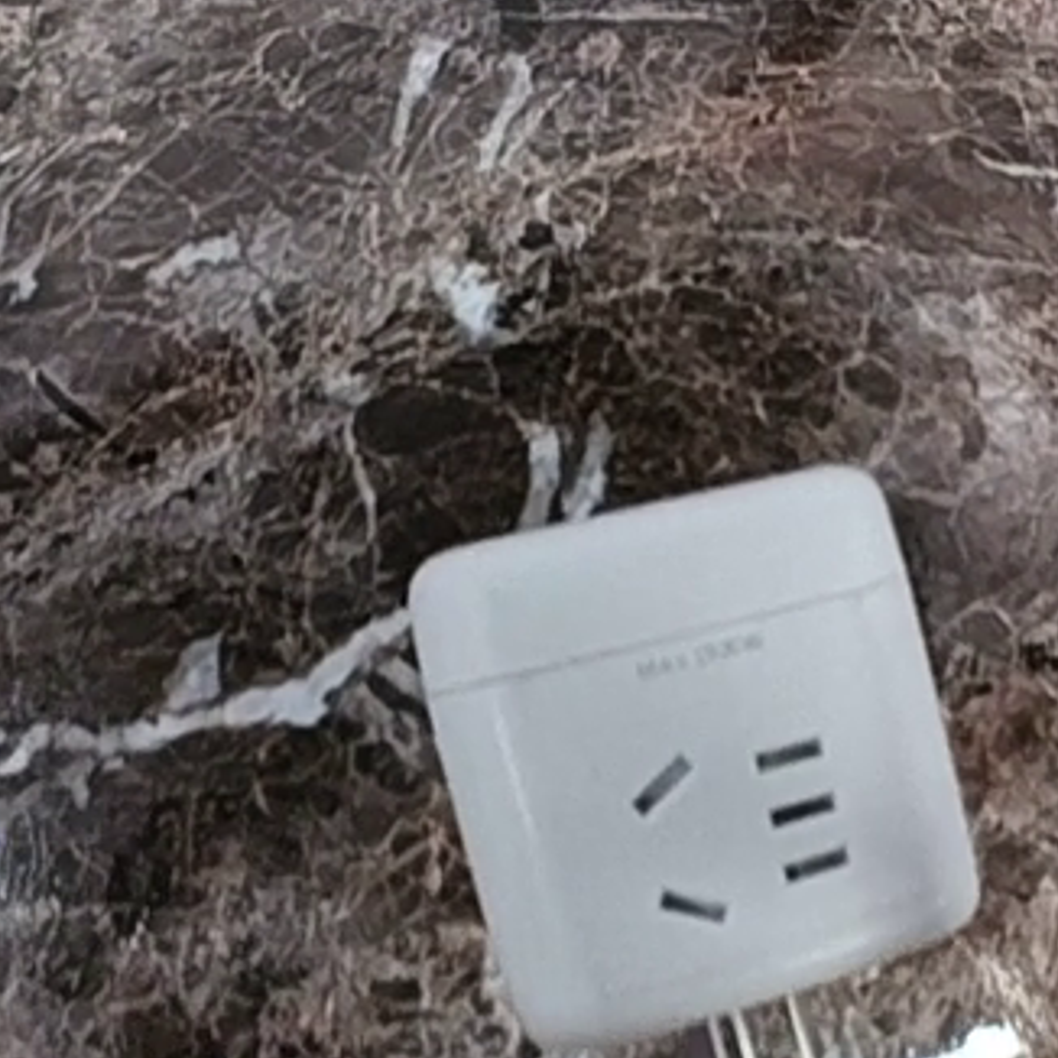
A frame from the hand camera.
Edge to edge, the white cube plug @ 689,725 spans 5.5 cm.
